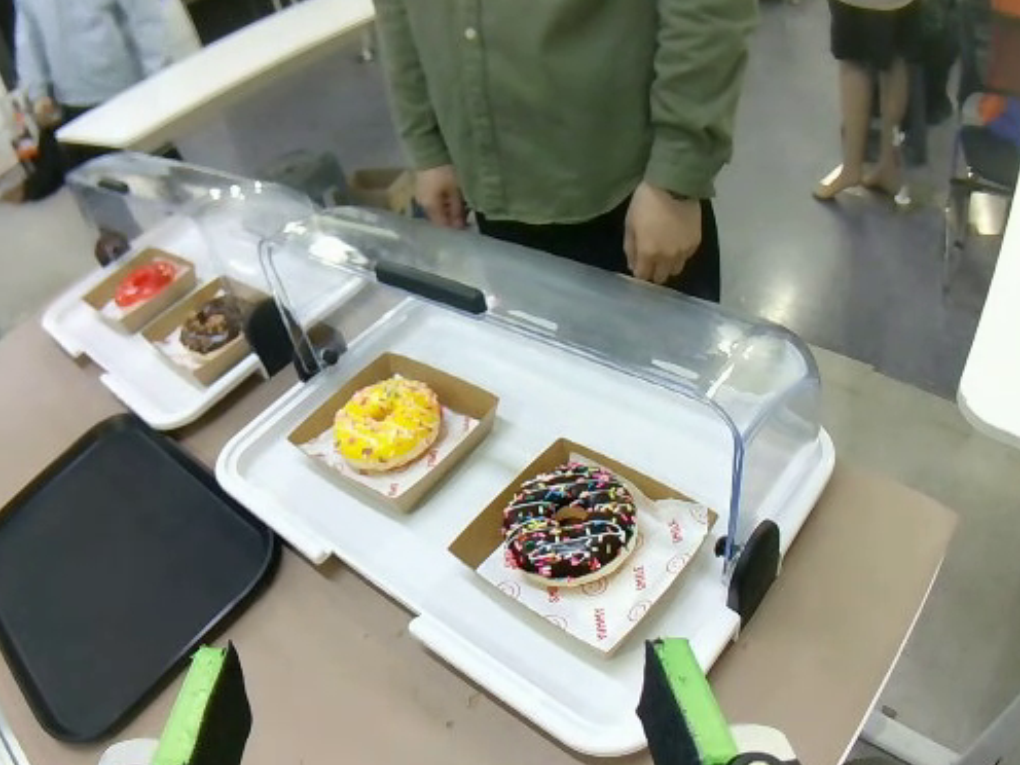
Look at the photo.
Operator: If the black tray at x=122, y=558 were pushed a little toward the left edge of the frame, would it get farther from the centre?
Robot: Yes.
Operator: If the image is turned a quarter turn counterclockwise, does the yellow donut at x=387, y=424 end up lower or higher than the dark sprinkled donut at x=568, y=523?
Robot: Lower.
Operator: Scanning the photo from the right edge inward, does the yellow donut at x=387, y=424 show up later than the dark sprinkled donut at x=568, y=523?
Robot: Yes.
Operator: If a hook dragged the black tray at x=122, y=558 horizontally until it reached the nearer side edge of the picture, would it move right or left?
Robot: Left.
